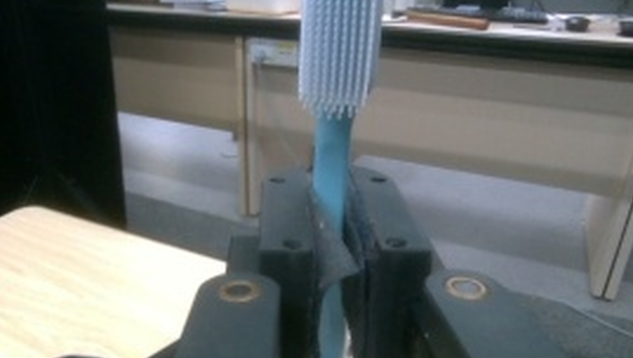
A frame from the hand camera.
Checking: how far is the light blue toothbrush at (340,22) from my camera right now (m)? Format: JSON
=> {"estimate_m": 0.08}
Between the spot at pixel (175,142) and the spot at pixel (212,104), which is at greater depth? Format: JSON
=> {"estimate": "spot at pixel (175,142)"}
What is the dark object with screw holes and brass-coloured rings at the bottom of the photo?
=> It is a robot gripper.
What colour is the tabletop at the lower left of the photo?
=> Light tan
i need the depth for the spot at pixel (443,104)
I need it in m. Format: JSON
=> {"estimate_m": 1.48}
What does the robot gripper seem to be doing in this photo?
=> It is holding a bristled brush upright between its jaws.
